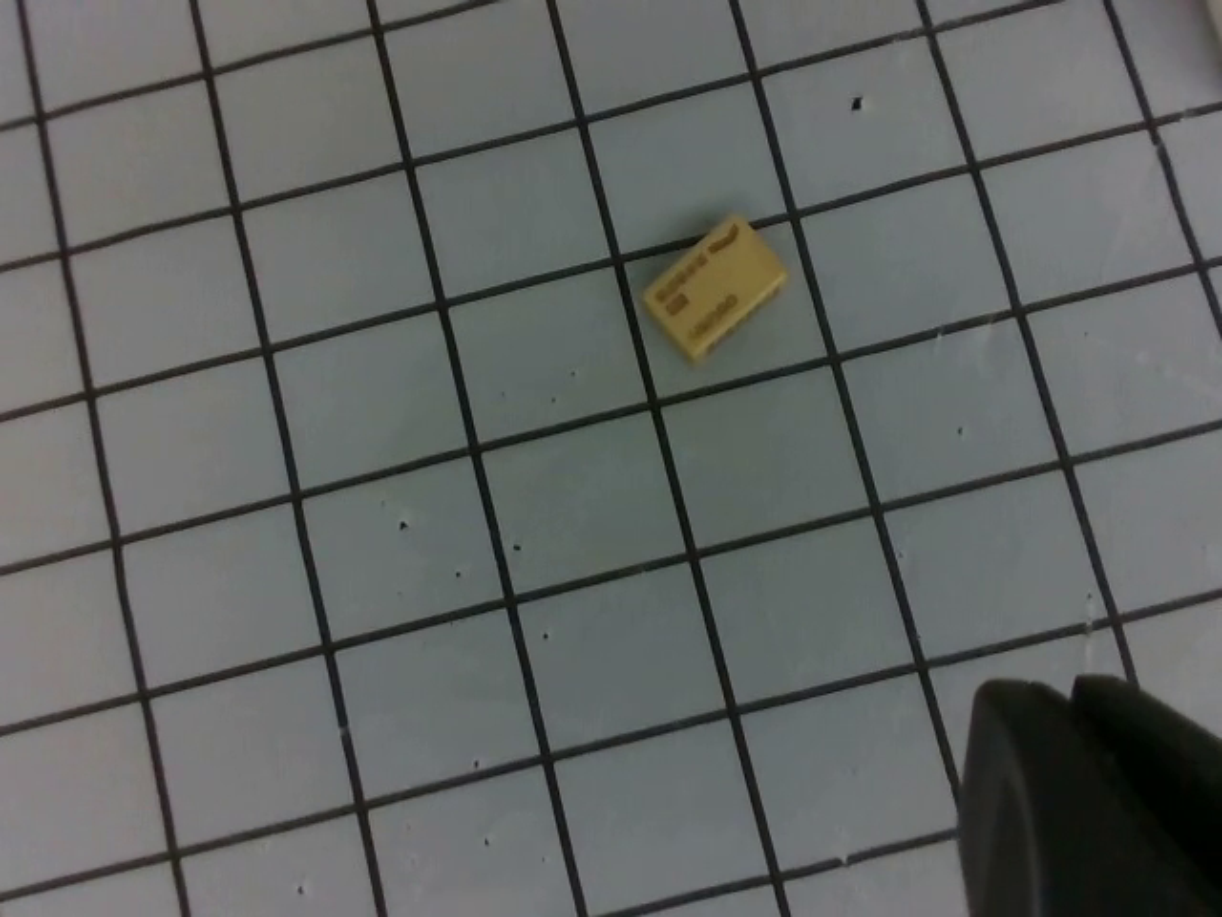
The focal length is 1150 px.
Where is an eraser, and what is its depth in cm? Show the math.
Position in the image: (732, 272)
Edges: (666, 329), (765, 243)
Apparent size = sqrt((765 - 666)**2 + (329 - 243)**2) = 131 px
Physical size ~ 3.6 cm
Depth = focal length * physical size / apparent size = 1150 * 3.6 / 131 = 31.6 cm
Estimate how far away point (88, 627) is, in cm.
31.9
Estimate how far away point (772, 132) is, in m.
0.330
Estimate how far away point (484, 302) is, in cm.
32.7
